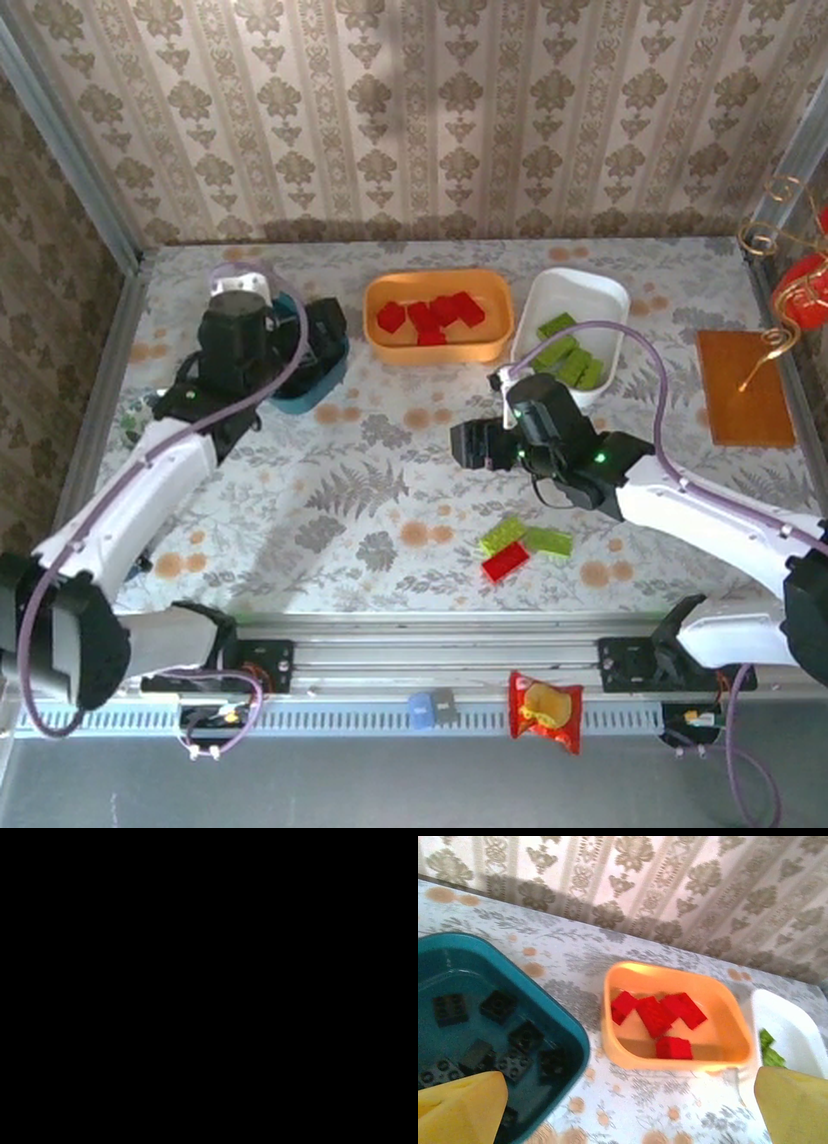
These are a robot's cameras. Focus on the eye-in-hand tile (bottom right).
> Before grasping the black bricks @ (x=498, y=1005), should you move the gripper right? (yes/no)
No.
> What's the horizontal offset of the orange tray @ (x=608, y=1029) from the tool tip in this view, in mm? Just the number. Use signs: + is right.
-23
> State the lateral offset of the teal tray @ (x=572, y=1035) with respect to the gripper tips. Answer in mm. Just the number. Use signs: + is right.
-68
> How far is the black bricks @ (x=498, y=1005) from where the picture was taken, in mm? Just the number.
321
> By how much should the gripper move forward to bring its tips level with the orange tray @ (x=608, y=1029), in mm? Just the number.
190
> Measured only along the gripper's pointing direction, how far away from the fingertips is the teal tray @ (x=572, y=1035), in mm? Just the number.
185
